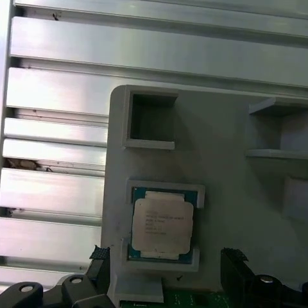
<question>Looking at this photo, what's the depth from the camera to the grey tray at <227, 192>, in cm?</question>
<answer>Estimated at 20 centimeters.</answer>
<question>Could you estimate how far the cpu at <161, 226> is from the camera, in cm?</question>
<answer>Roughly 18 centimeters from the viewpoint.</answer>
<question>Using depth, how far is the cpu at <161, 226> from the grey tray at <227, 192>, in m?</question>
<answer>About 0.06 meters apart.</answer>
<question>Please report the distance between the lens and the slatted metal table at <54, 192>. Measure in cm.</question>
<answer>Its depth is about 20 centimeters.</answer>
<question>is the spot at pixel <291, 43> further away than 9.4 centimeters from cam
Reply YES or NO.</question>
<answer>YES</answer>
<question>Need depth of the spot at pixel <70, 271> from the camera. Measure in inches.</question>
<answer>The spot at pixel <70, 271> sits about 8 inches away.</answer>
